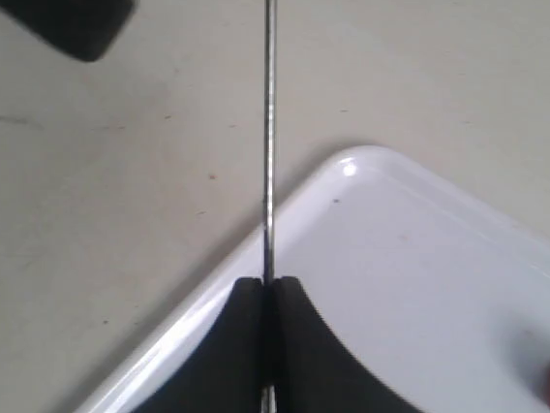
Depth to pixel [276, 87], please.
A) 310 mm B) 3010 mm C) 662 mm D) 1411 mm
A) 310 mm
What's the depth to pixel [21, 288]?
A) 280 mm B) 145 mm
A) 280 mm
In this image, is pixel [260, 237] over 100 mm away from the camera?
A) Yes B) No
A) Yes
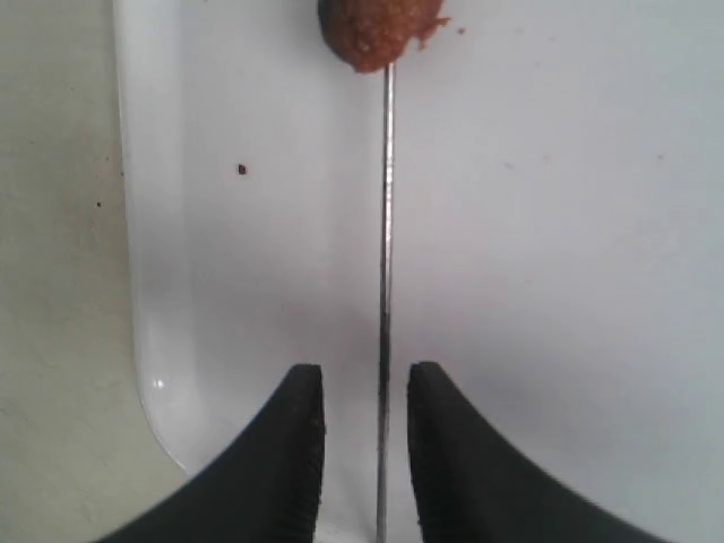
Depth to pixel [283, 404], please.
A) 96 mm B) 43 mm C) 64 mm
A) 96 mm
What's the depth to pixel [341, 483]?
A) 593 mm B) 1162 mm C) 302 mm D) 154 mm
D) 154 mm
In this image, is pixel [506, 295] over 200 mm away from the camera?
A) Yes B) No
B) No
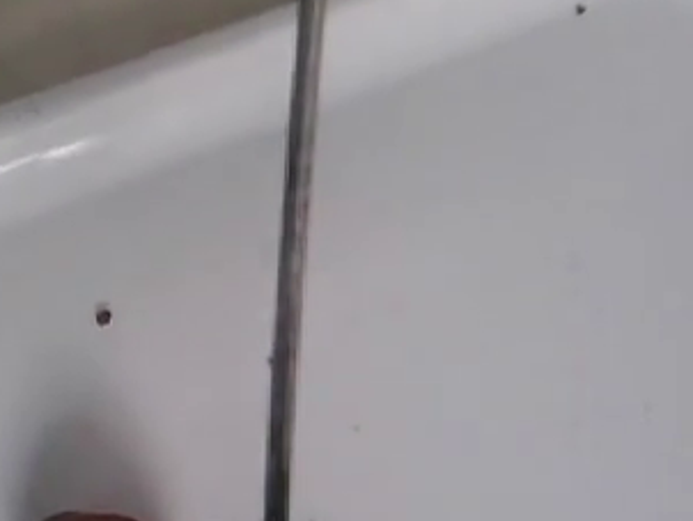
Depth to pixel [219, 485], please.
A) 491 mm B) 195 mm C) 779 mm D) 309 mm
B) 195 mm
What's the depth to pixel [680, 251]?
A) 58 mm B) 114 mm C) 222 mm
C) 222 mm
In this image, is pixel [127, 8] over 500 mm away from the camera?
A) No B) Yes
A) No
